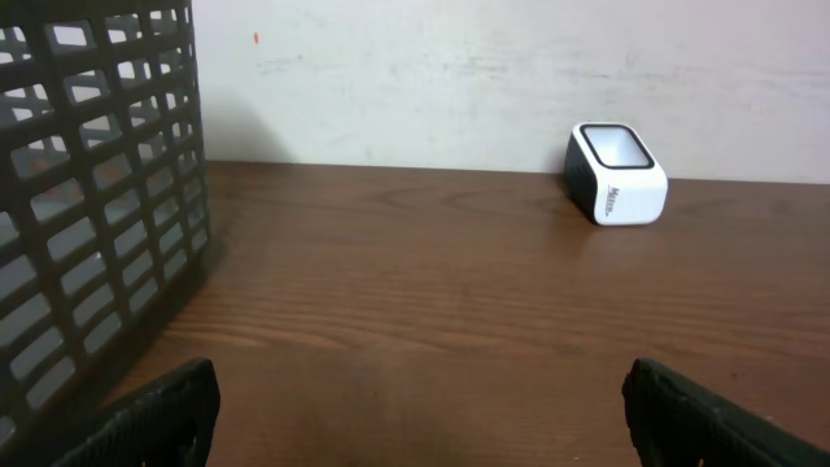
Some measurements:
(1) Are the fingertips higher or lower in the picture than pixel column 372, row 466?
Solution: In the picture, the fingertips appear higher than pixel column 372, row 466.
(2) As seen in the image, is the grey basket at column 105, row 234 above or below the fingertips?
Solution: The grey basket at column 105, row 234 appears above the fingertips in the image.
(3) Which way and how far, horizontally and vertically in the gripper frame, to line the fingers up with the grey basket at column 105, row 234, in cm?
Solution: The alignment correction needed for the grey basket at column 105, row 234 in the tool frame is 17.7 cm left and 3.2 cm down.
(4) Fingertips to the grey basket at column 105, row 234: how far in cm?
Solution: From the fingertips, the distance to the grey basket comes to 23.0 cm.
